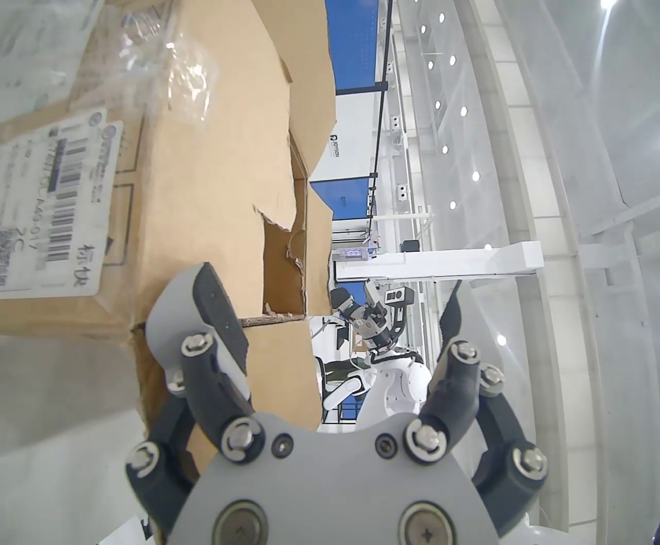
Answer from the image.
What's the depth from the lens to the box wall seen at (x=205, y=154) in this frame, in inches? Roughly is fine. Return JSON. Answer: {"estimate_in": 5}
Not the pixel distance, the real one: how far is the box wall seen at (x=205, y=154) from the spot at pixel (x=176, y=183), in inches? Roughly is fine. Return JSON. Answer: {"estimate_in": 1}
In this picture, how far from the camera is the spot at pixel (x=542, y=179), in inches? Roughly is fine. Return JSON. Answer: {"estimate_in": 168}
